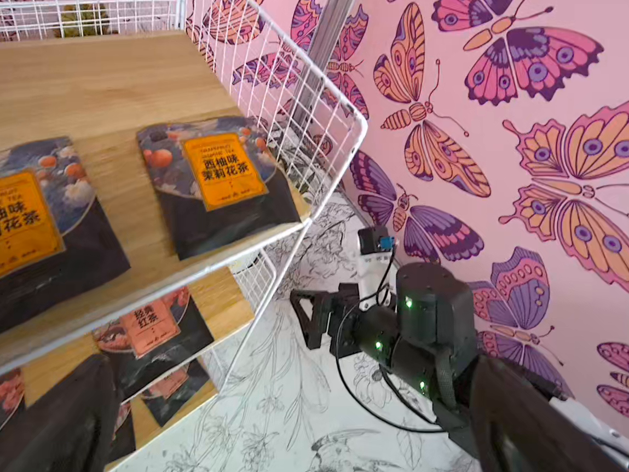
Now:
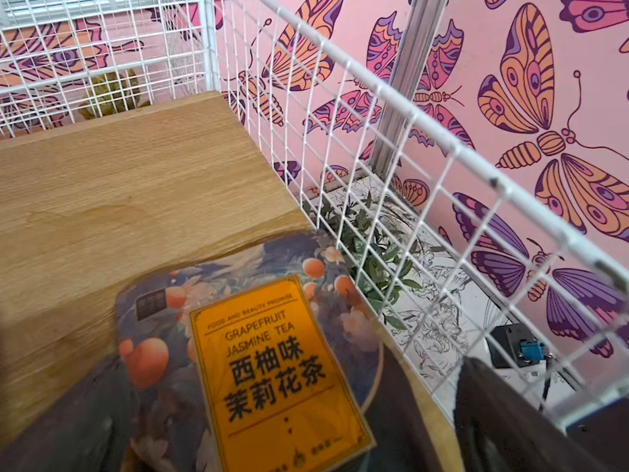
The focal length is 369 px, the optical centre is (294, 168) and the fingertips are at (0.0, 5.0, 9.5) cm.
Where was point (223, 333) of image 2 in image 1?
[199, 149]
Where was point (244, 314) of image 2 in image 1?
[210, 143]
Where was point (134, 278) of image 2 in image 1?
[145, 126]
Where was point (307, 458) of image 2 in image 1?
[239, 194]
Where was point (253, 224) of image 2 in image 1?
[211, 110]
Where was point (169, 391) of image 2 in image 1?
[174, 168]
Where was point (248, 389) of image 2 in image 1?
[212, 171]
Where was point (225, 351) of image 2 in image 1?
[201, 156]
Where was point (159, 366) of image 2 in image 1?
[167, 160]
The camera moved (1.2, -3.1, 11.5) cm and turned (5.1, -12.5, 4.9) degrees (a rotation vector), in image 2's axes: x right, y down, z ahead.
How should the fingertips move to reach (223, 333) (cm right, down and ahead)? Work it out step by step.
Same point in image 1: (199, 149)
Lens distortion: small, but non-square pixels can throw off triangulation
Depth: about 10.8 cm
Right of the camera: about -2.1 cm
Down from the camera: about 4.5 cm
From the fingertips = (right, down, depth) - fingertips = (-2.1, 4.5, 10.8) - (0.0, 5.0, 9.5) = (-2.1, -0.5, 1.3) cm
Would the fingertips close on that exact spot? maybe
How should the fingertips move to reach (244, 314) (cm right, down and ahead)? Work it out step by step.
Same point in image 1: (210, 143)
Lens distortion: small, but non-square pixels can throw off triangulation
Depth: about 11.3 cm
Right of the camera: about -1.5 cm
Down from the camera: about 4.2 cm
From the fingertips = (right, down, depth) - fingertips = (-1.5, 4.2, 11.3) - (0.0, 5.0, 9.5) = (-1.5, -0.8, 1.8) cm
Would the fingertips close on that exact spot? no
